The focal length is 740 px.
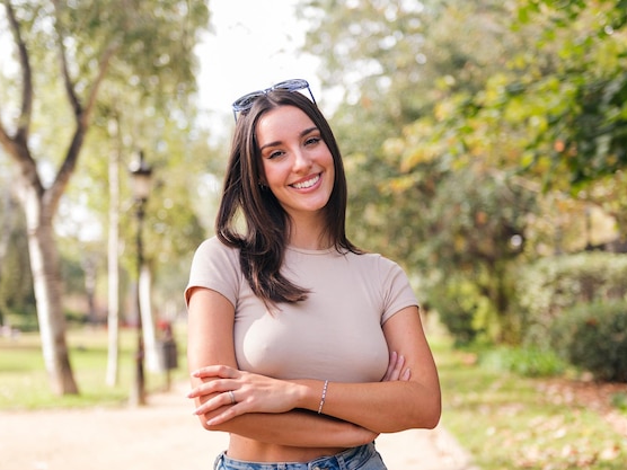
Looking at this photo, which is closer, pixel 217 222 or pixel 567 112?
pixel 217 222

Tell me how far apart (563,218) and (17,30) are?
33.4 feet

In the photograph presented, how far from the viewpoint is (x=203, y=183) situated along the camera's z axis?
2224 centimetres

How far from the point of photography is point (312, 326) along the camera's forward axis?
2.27 metres

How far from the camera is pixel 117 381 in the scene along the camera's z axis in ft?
52.1

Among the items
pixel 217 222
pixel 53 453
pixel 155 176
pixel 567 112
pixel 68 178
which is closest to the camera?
pixel 217 222

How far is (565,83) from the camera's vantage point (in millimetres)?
6470

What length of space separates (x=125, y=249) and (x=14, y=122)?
8379 millimetres

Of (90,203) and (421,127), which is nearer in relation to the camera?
(421,127)

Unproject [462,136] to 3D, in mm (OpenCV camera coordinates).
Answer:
(1382, -908, 6900)

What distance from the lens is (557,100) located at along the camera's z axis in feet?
20.0

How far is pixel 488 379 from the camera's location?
44.4 feet

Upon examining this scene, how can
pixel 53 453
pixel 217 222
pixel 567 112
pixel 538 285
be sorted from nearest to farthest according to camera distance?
1. pixel 217 222
2. pixel 567 112
3. pixel 53 453
4. pixel 538 285

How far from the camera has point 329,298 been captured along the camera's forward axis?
2.36 metres

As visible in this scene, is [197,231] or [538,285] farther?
[197,231]

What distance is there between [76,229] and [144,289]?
1457cm

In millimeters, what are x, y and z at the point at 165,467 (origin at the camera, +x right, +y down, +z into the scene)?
(-1515, 2374, 7557)

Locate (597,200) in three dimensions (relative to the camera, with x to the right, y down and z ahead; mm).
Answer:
(3503, -432, 9243)

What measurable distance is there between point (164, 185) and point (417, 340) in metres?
17.7

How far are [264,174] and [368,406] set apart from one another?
0.84 meters

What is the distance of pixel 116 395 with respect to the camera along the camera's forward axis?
44.2 feet

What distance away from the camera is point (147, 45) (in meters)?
11.7

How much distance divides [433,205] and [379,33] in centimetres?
395
